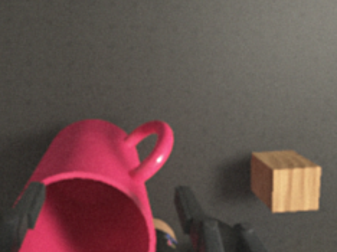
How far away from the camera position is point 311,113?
29.7 centimetres

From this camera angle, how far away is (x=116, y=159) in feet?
0.615

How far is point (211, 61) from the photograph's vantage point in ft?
0.866

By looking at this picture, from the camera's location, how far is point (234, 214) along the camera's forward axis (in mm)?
313

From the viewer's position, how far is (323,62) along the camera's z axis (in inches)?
11.22

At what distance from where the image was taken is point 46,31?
0.227m

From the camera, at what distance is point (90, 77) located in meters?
0.246
